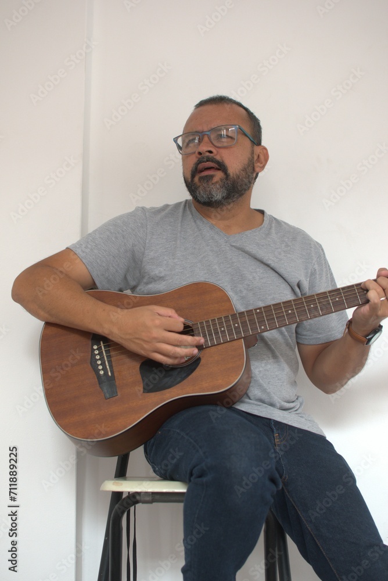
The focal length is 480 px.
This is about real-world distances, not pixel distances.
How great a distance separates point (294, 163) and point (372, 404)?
3.24 feet

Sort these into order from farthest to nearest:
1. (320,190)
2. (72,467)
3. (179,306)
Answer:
(320,190), (72,467), (179,306)

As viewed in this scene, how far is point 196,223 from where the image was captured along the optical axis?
156cm

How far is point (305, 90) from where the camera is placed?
2002 millimetres

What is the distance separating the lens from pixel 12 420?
1.57m

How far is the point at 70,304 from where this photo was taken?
48.3 inches

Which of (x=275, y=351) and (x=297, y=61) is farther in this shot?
(x=297, y=61)

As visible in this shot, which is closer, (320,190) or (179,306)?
(179,306)

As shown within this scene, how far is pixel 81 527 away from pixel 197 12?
6.89 feet

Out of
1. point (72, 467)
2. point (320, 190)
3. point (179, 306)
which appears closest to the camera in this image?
point (179, 306)

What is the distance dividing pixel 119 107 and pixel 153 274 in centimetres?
90

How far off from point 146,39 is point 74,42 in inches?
12.8

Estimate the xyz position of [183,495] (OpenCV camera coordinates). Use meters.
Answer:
(-0.02, 0.46, 1.08)

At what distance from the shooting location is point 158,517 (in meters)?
1.73

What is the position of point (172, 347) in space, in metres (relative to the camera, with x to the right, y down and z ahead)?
(-0.05, 0.13, 1.13)

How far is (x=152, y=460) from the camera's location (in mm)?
1188

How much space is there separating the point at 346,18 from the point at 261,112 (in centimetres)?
56

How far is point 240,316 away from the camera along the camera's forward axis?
48.0 inches

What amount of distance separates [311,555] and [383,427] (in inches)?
28.9

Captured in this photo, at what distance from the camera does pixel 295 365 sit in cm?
149

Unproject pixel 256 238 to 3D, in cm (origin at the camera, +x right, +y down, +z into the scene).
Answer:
(20, -17, 153)

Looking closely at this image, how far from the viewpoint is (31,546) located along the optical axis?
1524mm

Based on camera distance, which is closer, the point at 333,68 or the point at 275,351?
the point at 275,351
